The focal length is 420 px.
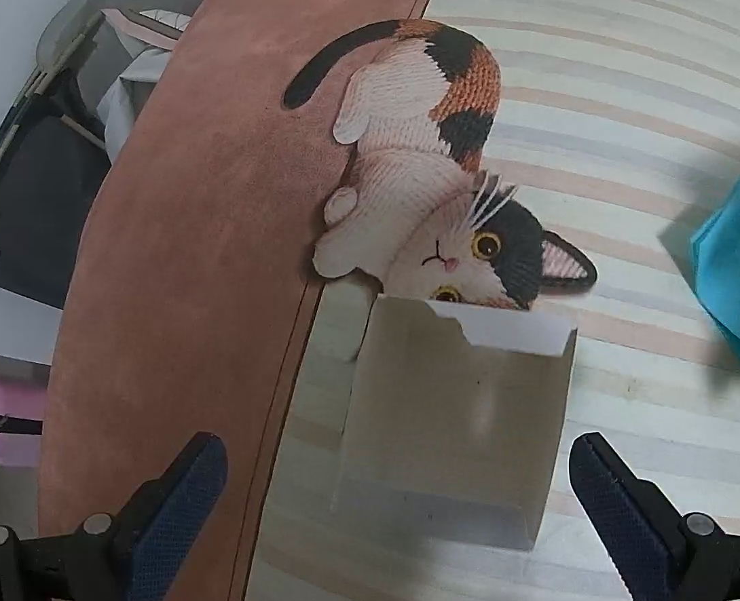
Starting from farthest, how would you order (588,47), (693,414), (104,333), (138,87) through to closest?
(138,87), (104,333), (588,47), (693,414)

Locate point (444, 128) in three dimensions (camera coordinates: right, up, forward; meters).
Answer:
(0.046, 0.110, 0.247)

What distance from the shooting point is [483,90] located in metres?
0.247

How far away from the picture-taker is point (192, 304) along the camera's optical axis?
0.273 meters

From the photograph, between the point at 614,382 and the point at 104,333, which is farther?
the point at 104,333

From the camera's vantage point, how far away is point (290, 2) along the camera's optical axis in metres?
0.336

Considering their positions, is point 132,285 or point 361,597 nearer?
point 361,597

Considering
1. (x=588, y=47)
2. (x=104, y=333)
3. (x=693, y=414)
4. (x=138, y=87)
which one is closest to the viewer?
(x=693, y=414)

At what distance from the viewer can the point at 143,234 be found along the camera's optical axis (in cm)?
30.9

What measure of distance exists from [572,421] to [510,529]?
64 mm

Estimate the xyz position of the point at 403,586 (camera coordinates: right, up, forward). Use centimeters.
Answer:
(1.6, -15.6, 18.9)

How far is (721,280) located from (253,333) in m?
0.279

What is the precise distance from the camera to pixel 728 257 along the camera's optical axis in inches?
6.54

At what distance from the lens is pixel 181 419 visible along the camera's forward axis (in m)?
0.255

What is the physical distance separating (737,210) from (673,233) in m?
0.046

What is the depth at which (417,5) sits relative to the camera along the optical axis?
11.25 inches

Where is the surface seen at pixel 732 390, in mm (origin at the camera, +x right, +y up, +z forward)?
(196, -47, 157)

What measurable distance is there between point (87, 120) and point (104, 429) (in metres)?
0.773

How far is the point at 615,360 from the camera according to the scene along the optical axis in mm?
186

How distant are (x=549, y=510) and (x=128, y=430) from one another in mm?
291

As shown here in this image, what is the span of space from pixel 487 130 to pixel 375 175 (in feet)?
0.252

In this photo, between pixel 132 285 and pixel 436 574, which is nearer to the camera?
pixel 436 574

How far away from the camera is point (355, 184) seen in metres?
0.255
